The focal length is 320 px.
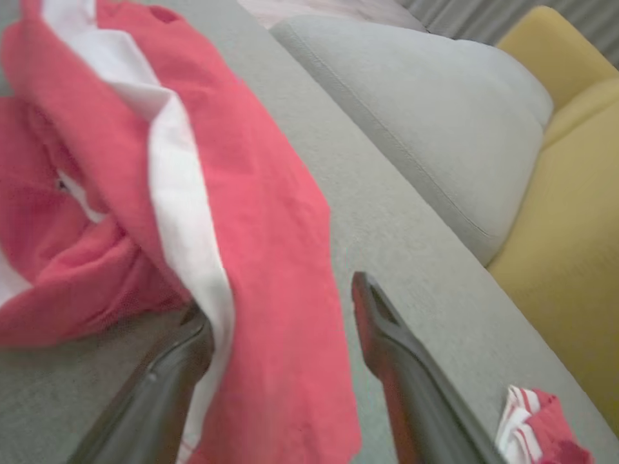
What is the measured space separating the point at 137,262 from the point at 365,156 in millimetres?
267

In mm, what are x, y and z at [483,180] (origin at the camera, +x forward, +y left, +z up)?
(563, -291, 86)

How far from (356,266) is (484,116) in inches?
27.30

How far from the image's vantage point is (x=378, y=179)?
31.8cm

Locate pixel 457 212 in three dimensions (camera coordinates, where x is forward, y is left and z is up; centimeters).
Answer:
(50.6, -22.5, 2.8)

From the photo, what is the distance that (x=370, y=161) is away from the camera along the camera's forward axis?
33.5 centimetres

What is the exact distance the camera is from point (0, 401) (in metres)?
0.099

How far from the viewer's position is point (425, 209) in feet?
1.137

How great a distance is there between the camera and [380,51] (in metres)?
0.615

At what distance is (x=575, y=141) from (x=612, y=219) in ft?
2.441

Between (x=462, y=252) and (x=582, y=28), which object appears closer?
(x=462, y=252)

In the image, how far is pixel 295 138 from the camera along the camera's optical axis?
27.1cm

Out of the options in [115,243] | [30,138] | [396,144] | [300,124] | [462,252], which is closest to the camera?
[115,243]

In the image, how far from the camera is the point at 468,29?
3.112m

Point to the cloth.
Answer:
(256, 194)

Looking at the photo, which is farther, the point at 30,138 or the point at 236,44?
the point at 236,44

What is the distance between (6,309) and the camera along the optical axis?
0.281 ft

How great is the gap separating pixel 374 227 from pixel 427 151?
315 mm
